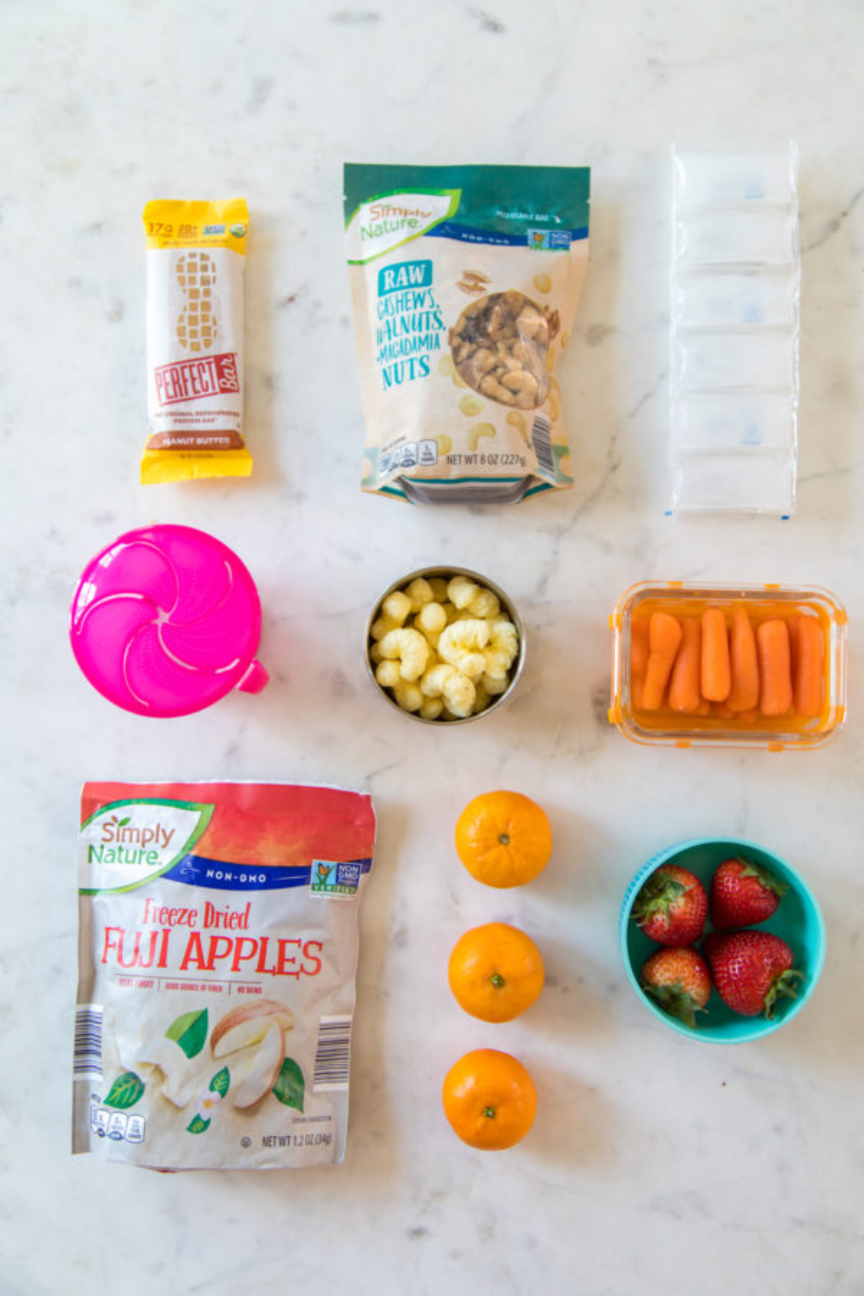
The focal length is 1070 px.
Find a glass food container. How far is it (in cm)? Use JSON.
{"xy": [716, 713], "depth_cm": 59.8}
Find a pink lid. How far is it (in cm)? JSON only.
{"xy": [167, 622], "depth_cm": 55.7}
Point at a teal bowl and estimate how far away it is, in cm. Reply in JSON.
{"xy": [781, 923], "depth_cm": 59.4}
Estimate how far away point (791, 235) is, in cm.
60.8
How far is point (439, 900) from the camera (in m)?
0.61
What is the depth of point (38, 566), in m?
0.63
